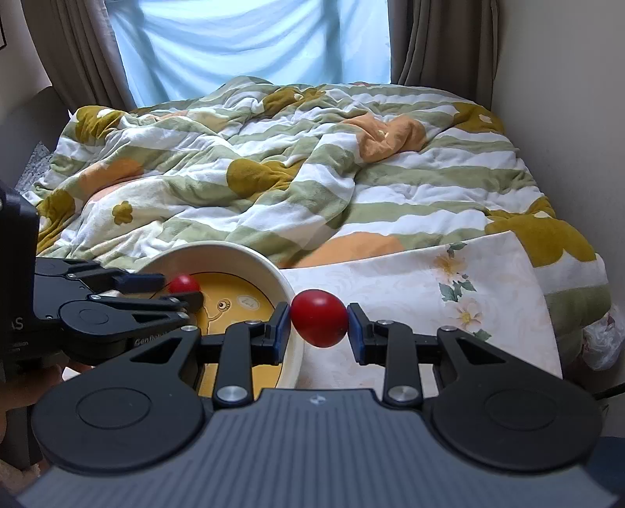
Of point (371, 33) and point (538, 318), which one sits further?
point (371, 33)

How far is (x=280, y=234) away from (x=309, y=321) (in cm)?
35.6

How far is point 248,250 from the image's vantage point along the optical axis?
0.251 meters

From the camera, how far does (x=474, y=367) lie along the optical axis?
0.203 ft

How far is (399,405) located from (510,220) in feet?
1.667

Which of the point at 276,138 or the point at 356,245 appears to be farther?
the point at 276,138

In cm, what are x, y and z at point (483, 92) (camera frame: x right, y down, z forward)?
(70.0, -61.6, 95.4)

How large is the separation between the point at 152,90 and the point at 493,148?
5.072ft

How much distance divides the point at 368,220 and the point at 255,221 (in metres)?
0.212

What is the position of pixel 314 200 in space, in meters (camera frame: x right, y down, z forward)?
(-0.003, -0.070, 0.518)

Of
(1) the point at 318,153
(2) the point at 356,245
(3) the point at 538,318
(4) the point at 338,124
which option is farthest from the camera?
(4) the point at 338,124

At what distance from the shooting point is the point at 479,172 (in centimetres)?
60.0

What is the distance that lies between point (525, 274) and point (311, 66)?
1.272m

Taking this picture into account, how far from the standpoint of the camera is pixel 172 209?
0.625m

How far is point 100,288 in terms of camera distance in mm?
190

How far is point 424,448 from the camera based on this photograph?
1.54 inches

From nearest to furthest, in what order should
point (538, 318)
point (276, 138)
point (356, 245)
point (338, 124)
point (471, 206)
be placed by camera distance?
point (538, 318) → point (356, 245) → point (471, 206) → point (338, 124) → point (276, 138)

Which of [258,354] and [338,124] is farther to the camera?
[338,124]

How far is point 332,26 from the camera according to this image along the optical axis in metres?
1.029

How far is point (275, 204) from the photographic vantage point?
51.1cm

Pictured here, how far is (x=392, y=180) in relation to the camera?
2.105 feet

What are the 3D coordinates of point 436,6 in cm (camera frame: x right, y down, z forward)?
(45.8, -89.0, 76.5)

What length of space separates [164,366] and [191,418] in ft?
0.073
